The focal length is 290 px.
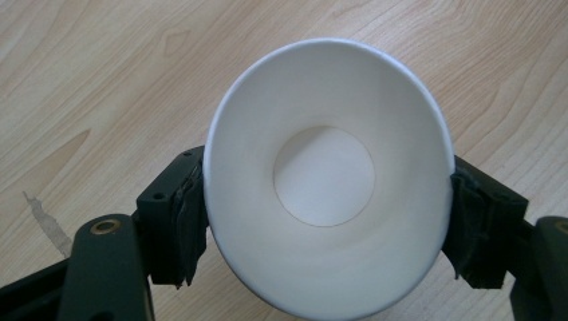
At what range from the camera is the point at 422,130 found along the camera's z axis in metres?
0.089

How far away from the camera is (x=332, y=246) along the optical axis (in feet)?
0.349

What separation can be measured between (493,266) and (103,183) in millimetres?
185

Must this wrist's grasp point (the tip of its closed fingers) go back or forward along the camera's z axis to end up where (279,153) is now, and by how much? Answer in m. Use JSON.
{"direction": "forward", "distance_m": 0.029}

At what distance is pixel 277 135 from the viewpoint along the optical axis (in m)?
0.129

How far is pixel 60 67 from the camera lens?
0.590 ft

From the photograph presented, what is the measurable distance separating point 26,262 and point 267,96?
0.580ft

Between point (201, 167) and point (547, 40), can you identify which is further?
point (547, 40)

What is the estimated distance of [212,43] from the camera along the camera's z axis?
17.5cm

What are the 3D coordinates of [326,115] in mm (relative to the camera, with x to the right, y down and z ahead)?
(18, -20, 126)

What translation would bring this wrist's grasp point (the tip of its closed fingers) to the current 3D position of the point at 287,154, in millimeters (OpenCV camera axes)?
(-8, -5, 30)

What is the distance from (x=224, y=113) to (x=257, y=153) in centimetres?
3.5

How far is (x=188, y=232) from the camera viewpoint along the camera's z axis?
0.077 metres

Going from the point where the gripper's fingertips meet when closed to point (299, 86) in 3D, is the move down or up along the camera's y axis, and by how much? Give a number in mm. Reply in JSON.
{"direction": "up", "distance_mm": 28}

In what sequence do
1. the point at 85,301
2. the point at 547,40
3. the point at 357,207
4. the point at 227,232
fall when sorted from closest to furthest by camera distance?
the point at 85,301
the point at 227,232
the point at 357,207
the point at 547,40

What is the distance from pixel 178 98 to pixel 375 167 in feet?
0.389

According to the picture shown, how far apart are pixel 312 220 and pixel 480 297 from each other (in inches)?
3.86

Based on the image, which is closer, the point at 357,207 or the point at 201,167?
the point at 201,167

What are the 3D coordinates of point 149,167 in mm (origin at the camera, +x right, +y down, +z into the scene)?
(-78, 4, 168)

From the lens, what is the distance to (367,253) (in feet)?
0.310

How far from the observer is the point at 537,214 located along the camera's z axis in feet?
0.493

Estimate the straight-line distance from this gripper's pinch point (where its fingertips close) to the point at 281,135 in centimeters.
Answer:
2.6

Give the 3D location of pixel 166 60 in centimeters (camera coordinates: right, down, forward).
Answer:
(-7.1, -6.1, 17.5)

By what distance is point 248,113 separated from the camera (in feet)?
0.315

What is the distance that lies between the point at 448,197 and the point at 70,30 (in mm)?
228

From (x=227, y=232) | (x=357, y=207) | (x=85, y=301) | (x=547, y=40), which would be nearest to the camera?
(x=85, y=301)

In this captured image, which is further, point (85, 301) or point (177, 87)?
point (177, 87)
